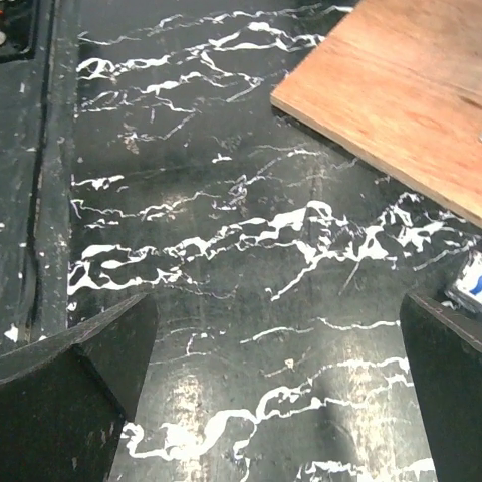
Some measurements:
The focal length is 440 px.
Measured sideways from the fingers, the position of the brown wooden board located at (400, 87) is 10.8 centimetres right.
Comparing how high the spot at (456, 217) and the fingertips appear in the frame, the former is higher.
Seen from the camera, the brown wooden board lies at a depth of 38.4 centimetres.
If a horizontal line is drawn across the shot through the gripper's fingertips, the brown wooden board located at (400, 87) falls above it.
